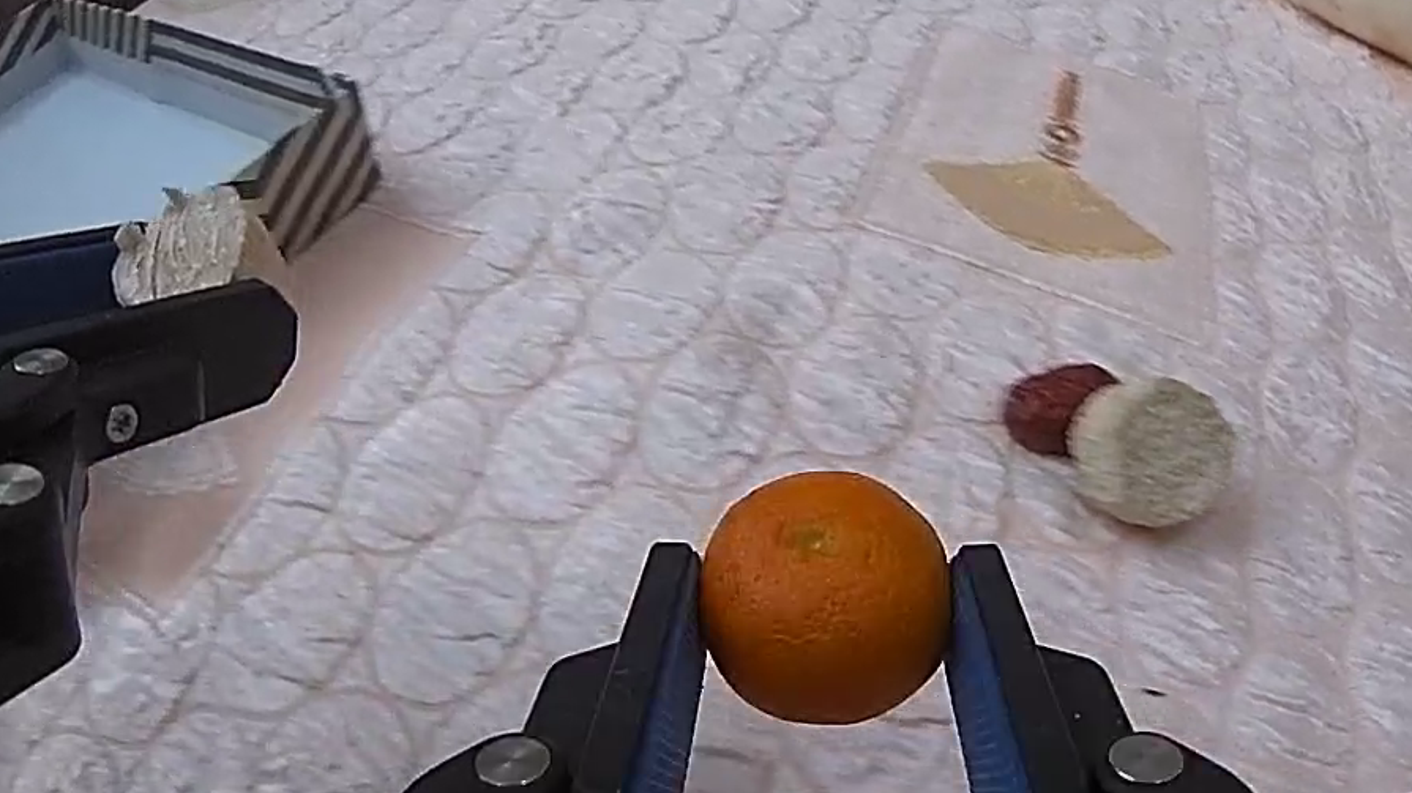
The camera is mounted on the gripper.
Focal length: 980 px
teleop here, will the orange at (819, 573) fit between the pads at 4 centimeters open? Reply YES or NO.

YES

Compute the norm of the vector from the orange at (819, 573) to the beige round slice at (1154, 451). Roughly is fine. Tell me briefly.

roughly 11 centimeters

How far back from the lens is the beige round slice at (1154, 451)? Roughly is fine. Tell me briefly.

I'd estimate 19 centimeters.

